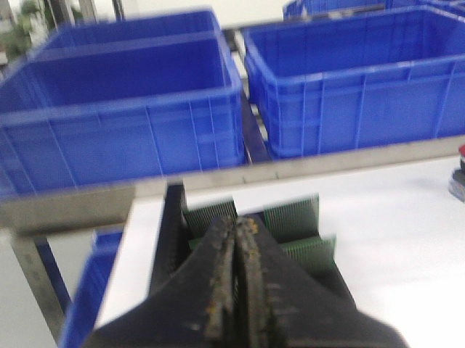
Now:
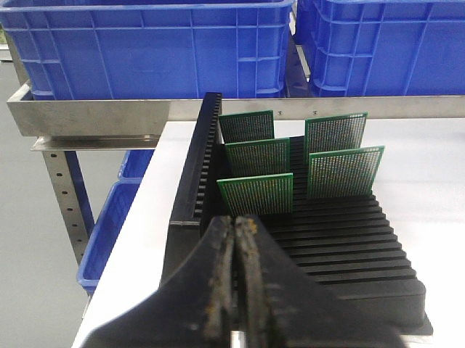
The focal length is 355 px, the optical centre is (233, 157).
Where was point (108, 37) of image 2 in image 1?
[66, 134]
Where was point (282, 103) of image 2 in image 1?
[244, 171]
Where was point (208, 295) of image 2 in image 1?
on the gripper
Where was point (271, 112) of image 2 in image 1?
[232, 203]
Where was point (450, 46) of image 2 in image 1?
[388, 104]
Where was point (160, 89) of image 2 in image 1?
[124, 173]
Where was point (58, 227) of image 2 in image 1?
[34, 300]
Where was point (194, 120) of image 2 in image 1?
[160, 195]
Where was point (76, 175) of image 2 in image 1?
[47, 258]
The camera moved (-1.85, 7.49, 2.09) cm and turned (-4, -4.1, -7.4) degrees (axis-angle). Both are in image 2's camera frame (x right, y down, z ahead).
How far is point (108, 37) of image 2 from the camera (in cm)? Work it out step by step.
Match in image 1: (66, 134)
Lens distortion: small
Without the rotation = (66, 134) rotated by (4, 4.1, 7.4) degrees = (100, 91)
Shift in y = 91 - 37 = 54 px
Pixels from centre = 91 - 157 = -66 px
Depth = (focal length · move down - pixels from centre · move ahead) / shift = (355 · 7.49 - (-66) · 2.09) / 54 = (2658.95 - (-137.94)) / 54 = 2796.89 / 54 = 51.8 cm
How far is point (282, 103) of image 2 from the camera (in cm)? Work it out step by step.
Match in image 1: (244, 171)
Lens distortion: small
Without the rotation = (244, 171) rotated by (4, 4.1, 7.4) degrees = (269, 149)
Shift in y = 149 - 103 = 46 px
Pixels from centre = 149 - 157 = -8 px
Depth = (focal length · move down - pixels from centre · move ahead) / shift = (355 · 7.49 - (-8) · 2.09) / 46 = (2658.95 - (-16.72)) / 46 = 2675.67 / 46 = 58.2 cm
